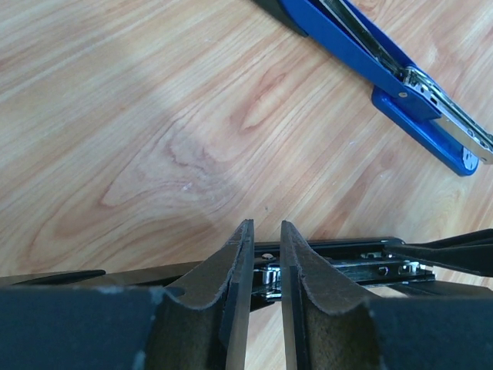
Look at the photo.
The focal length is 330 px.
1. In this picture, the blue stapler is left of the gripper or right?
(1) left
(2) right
(2)
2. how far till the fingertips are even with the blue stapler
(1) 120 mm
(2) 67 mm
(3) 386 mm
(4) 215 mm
(1)
